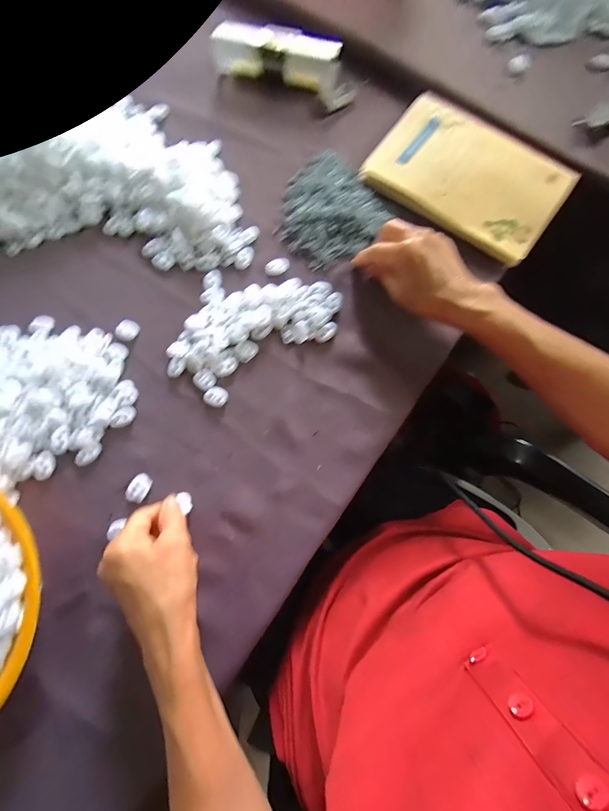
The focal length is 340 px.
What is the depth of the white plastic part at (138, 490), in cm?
33.2
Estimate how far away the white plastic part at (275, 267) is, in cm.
37.6
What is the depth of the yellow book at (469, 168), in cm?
38.5
